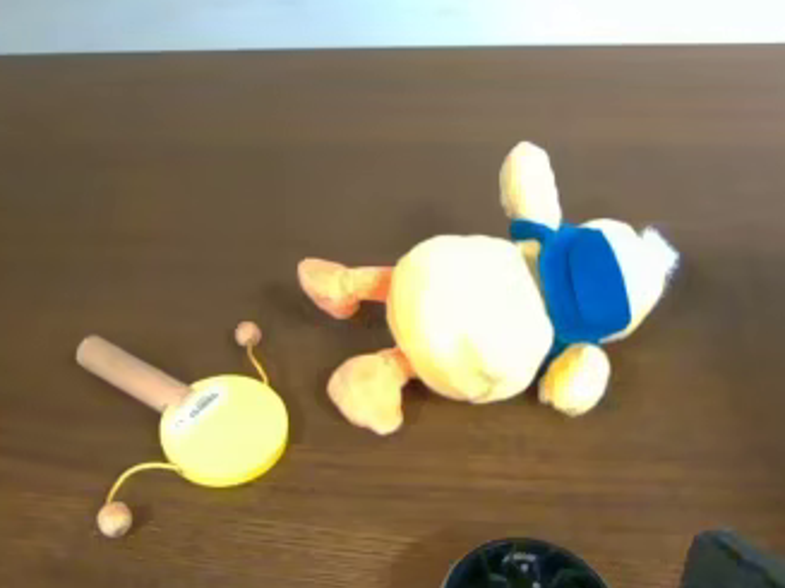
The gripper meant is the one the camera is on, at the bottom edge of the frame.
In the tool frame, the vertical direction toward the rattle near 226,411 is down.
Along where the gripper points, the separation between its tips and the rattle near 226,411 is 19cm.
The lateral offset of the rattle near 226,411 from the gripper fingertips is 4cm to the left.
